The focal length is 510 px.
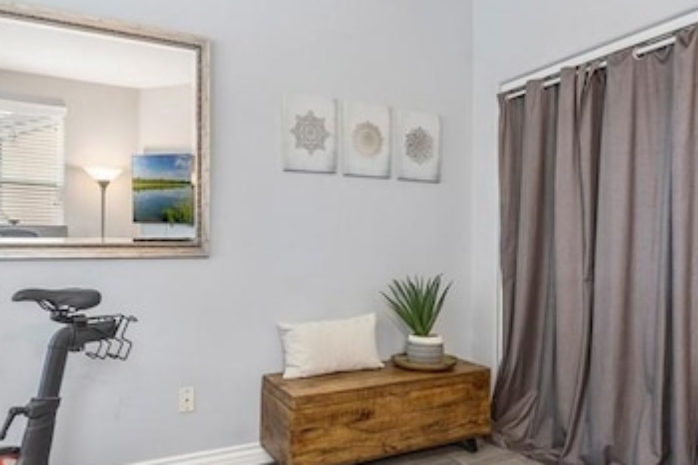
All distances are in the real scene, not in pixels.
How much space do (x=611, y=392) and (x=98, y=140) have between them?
255 cm

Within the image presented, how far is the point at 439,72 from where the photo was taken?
10.3 ft

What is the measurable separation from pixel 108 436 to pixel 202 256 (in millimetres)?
902

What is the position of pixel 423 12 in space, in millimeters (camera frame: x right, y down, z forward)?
(416, -1245, 3116)

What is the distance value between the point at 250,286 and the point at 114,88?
3.51 feet

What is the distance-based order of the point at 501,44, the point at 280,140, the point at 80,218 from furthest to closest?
the point at 501,44
the point at 280,140
the point at 80,218

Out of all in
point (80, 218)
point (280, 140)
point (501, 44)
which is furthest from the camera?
point (501, 44)

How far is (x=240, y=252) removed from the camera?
8.10 feet

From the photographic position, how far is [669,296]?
2.23 meters

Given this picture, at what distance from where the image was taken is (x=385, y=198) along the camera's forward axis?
2.91m

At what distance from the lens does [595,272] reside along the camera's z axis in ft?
8.30

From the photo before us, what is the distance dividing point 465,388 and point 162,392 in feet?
4.90

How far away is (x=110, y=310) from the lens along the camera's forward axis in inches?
86.0

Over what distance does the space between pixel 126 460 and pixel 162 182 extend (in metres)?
1.26

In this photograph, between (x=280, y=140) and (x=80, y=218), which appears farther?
(x=280, y=140)

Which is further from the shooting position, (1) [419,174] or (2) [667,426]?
(1) [419,174]

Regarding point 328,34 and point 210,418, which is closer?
point 210,418

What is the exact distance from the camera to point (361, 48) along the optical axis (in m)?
2.89

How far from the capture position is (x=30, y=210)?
206 cm

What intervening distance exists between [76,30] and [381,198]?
1.65 meters

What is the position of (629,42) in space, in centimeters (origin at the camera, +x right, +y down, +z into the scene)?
(125, -84, 247)

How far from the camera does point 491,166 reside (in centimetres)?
315

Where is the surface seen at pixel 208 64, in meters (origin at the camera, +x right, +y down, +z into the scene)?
(-0.66, -0.76, 2.42)
